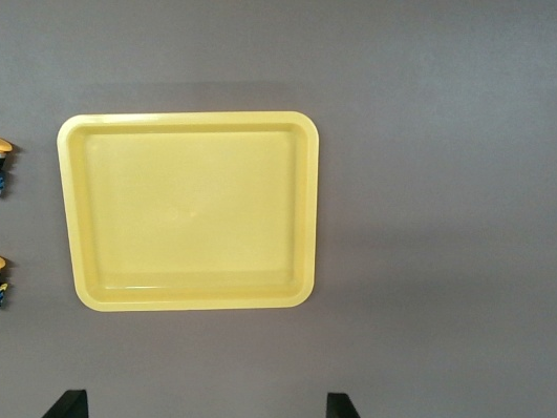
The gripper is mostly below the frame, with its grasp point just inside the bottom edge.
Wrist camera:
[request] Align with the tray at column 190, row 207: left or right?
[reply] left
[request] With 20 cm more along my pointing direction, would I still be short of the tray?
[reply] yes
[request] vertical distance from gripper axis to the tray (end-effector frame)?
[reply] up: 7.7 cm
